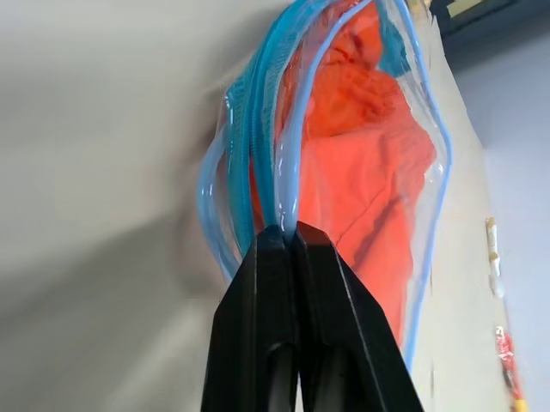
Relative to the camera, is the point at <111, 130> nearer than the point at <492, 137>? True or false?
true
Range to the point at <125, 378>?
9.7 cm
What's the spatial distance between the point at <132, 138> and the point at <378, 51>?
14.9 cm
